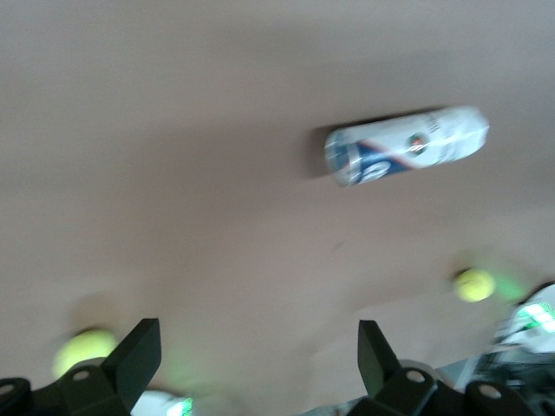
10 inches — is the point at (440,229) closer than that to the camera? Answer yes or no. no
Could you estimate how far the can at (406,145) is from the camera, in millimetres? Approximately 431 millimetres.
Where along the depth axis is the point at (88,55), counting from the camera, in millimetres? The depth is 333 millimetres.
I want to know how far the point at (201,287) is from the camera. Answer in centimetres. Roughly 52.8 centimetres.
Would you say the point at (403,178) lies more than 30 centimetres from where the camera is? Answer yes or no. yes
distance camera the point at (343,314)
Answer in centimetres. 67.8 centimetres, roughly.
